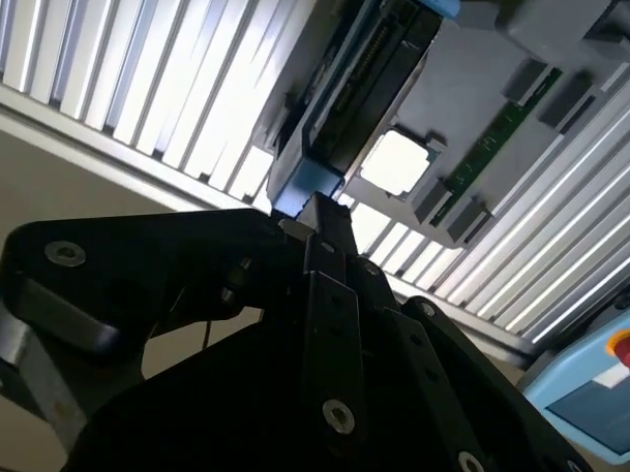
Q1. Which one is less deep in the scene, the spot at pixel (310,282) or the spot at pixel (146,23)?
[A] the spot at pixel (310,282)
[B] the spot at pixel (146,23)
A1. [A] the spot at pixel (310,282)

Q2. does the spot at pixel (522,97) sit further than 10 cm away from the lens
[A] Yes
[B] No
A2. [A] Yes

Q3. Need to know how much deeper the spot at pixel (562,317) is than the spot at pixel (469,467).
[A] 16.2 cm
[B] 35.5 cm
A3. [B] 35.5 cm

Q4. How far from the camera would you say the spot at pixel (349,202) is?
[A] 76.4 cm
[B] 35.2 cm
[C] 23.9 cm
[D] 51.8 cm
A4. [B] 35.2 cm

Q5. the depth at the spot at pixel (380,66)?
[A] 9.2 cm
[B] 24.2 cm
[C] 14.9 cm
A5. [C] 14.9 cm

